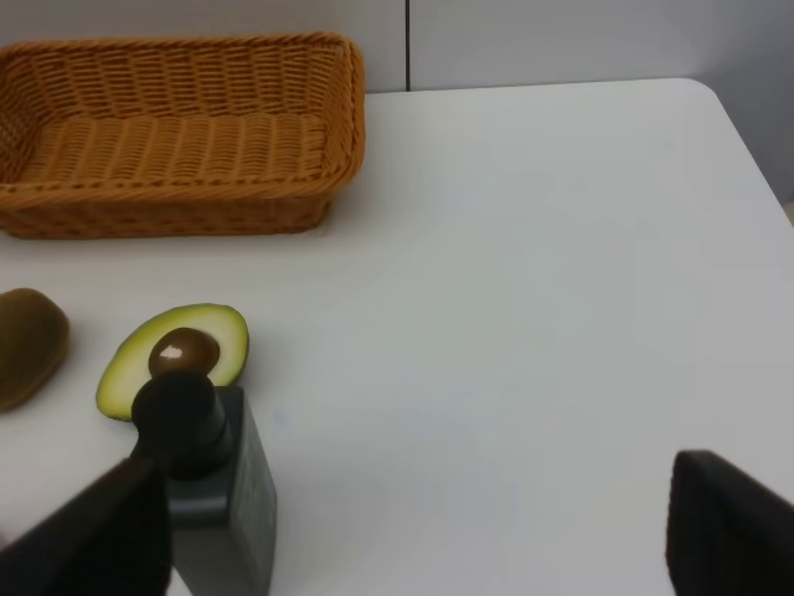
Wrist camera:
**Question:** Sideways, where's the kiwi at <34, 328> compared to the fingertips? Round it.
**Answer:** Left 9 inches

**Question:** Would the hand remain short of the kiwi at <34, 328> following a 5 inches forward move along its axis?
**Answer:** Yes

